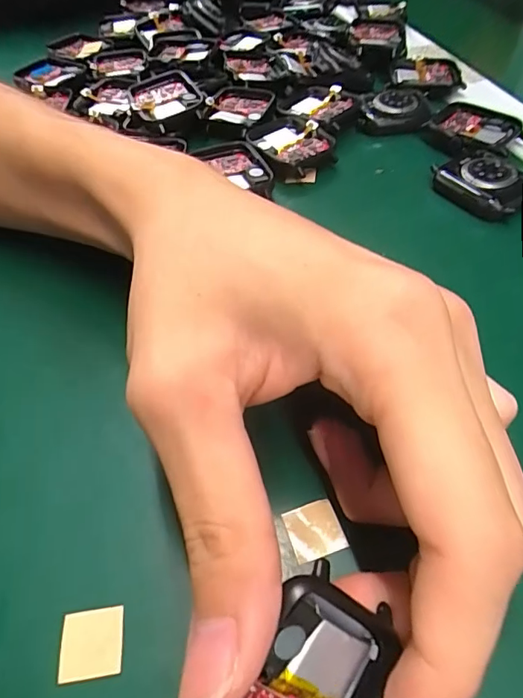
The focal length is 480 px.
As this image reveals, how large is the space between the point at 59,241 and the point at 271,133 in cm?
12.9

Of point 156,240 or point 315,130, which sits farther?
point 315,130

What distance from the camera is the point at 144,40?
347 millimetres

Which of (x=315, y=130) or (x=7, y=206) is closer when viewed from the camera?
(x=7, y=206)

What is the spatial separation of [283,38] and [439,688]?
387mm

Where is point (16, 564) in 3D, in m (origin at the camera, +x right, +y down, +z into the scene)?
(-0.069, 0.061, 0.136)

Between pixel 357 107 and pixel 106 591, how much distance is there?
0.870 ft

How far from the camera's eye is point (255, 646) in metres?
0.09

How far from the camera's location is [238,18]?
36.5cm

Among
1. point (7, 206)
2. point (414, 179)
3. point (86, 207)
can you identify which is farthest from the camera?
point (414, 179)

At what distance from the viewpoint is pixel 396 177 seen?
0.25 metres

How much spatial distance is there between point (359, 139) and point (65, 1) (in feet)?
0.94

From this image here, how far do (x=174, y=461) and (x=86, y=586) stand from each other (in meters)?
0.06

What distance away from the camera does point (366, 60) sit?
31.4cm

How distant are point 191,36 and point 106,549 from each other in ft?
1.10

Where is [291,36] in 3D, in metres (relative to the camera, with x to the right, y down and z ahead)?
(0.022, -0.227, 0.349)

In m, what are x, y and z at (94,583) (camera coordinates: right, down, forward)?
(-0.046, 0.064, 0.132)

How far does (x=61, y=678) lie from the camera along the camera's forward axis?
4.69 inches

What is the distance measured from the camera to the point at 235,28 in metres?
0.36

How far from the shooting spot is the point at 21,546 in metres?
0.14

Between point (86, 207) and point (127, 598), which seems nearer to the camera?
point (127, 598)

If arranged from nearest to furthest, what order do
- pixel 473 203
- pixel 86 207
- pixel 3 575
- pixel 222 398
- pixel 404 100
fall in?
pixel 222 398 → pixel 3 575 → pixel 86 207 → pixel 473 203 → pixel 404 100

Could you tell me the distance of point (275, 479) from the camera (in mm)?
152
